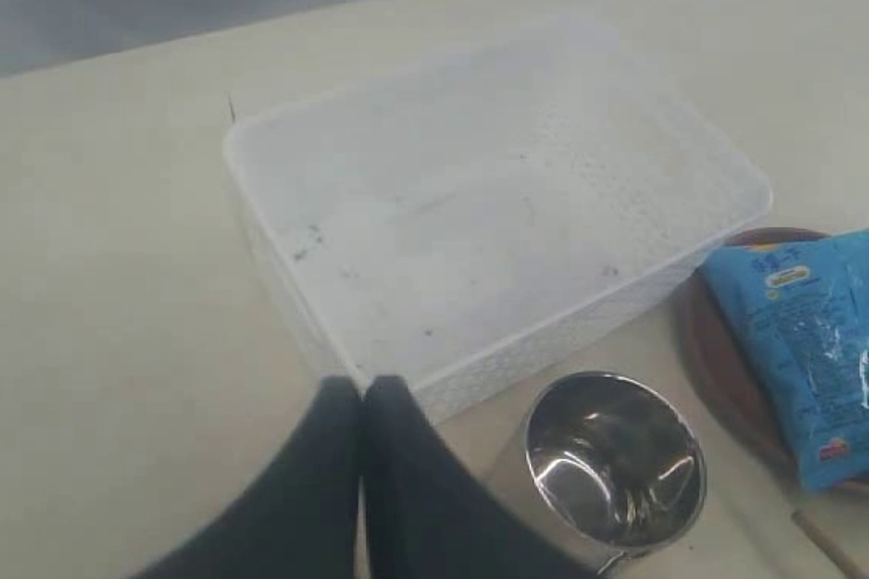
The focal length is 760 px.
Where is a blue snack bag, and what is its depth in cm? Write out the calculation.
Location: (795, 299)
Endpoints: (784, 243), (813, 489)
Apparent size = sqrt((813 - 784)^2 + (489 - 243)^2) = 248 px
True size: about 11.8 cm
Distance = focal length * true size / apparent size = 760 * 11.8 / 248 = 36.2 cm
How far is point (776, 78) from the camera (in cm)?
53.7
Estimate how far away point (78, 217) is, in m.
0.44
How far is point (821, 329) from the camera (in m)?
0.36
